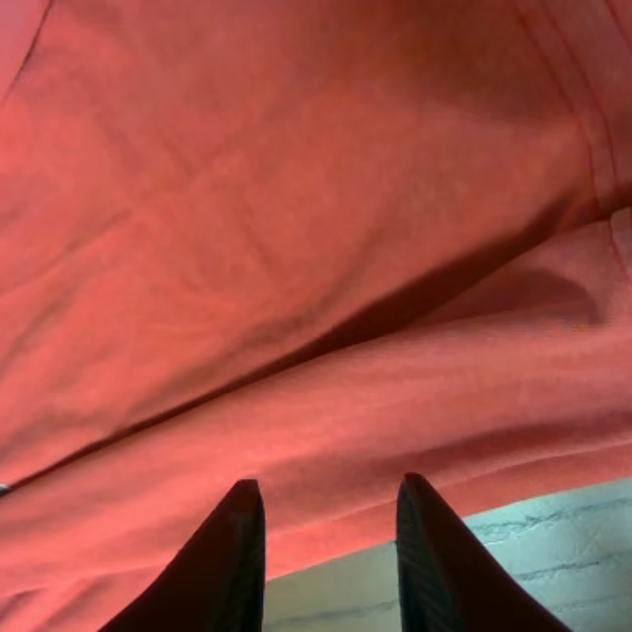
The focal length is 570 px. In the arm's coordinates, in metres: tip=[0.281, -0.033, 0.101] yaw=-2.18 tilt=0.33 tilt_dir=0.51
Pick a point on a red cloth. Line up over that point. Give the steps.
Red cloth: at (315, 246)
Where the gripper would land: (416, 341)
Error right in the image ≈ -0.040 m
Error up in the image ≈ 0.026 m
Image right, in the arm's axes = (cos(yaw), sin(yaw)) = (cos(-2.18), sin(-2.18)) = (-0.572, -0.820)
Image up, in the arm's axes = (-sin(yaw), cos(yaw)) = (0.820, -0.572)
Move = error right × image right + error up × image up = -0.040 × (-0.572, -0.820) + 0.026 × (0.820, -0.572) = (0.044, 0.018) m
Goal = tip + move = (0.281, -0.033) + (0.044, 0.018) = (0.325, -0.015) m
Distance to move = √(0.044² + 0.018²) = 0.048 m
Lined up to begin with (within 0.02 m)? 0.048 ≥ 0.02, so no
